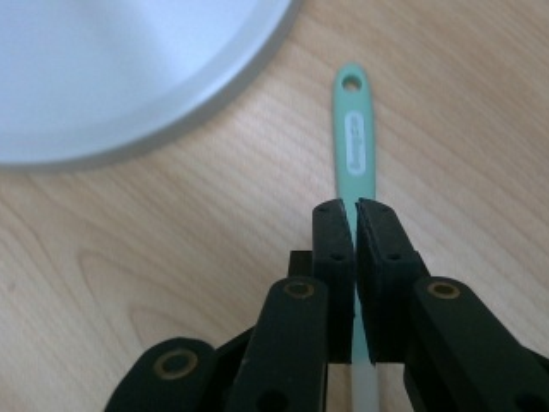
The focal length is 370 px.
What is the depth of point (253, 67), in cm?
14.4
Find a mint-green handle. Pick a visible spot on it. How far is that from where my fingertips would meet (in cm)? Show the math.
Where the fingertips would meet: at (347, 227), depth: about 11.2 cm
Mint-green handle: at (352, 114), depth: about 14.4 cm
Forward = object depth - fingertip depth = 14.4 - 11.2 = 3.2 cm
Right of the fingertips: about 0.4 cm
Down from the fingertips: about -4.2 cm
Total distance = sqrt(forward^2 + right^2 + down^2) = sqrt(3.2^2 + 0.4^2 + (-4.2)^2) = 5.3 cm
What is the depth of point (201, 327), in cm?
13.8
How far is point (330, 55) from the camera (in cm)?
15.2
